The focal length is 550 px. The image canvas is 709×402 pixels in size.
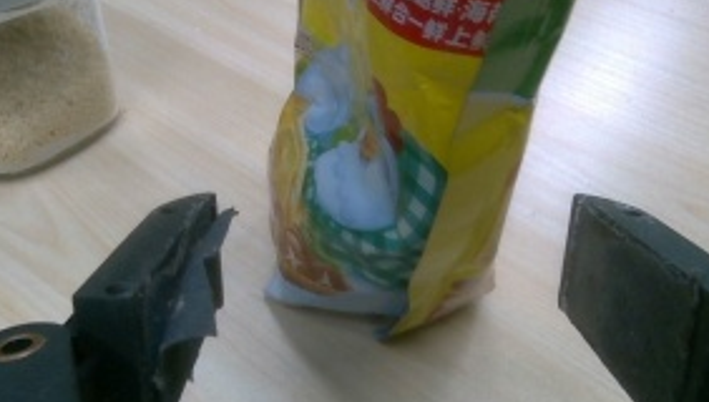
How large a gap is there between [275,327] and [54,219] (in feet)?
0.31

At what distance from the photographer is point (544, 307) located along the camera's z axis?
0.19 m

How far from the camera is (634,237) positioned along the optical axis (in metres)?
0.08

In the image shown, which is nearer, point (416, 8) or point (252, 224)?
point (416, 8)

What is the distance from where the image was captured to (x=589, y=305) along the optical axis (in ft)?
0.31

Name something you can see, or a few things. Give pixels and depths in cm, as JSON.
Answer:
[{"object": "yellow pouch", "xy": [413, 104], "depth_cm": 10.3}]

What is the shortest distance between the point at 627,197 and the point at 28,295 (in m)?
0.23

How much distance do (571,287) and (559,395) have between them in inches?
3.32

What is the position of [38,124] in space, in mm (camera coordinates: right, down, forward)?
(-122, -30, 207)

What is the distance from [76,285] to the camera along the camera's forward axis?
180 mm

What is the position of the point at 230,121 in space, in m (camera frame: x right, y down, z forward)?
(-0.058, -0.037, 0.251)

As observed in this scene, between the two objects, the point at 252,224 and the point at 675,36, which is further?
the point at 675,36

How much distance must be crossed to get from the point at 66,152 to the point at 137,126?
0.102ft

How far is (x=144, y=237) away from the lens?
0.08 metres

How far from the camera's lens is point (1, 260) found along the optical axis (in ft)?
0.61

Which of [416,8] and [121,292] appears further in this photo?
[416,8]

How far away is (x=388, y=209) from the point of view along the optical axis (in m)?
0.12

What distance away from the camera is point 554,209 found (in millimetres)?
226
